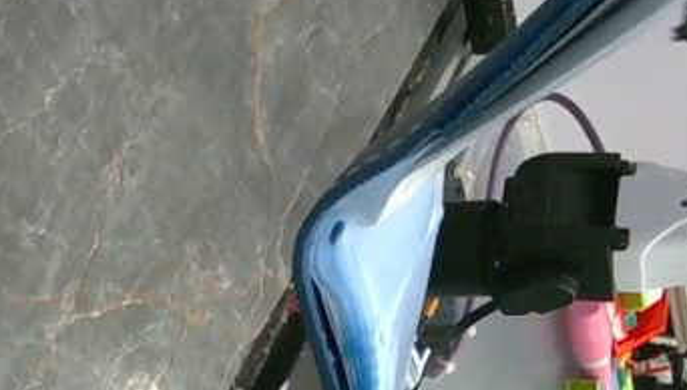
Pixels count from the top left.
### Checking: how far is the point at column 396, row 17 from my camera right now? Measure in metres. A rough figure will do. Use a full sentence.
The estimated depth of the point at column 396, row 17 from the camera is 0.61 metres.

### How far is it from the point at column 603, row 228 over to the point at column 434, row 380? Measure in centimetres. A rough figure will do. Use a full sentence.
From the point at column 603, row 228 to the point at column 434, row 380 it is 20 centimetres.

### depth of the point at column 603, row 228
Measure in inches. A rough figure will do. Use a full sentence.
The point at column 603, row 228 has a depth from the camera of 19 inches.

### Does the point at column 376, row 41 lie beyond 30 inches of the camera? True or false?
False.

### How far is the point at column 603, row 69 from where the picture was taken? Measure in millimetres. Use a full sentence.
The point at column 603, row 69 is at a depth of 784 millimetres.

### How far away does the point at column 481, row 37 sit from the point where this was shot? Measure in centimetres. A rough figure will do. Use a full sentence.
The camera is separated from the point at column 481, row 37 by 72 centimetres.

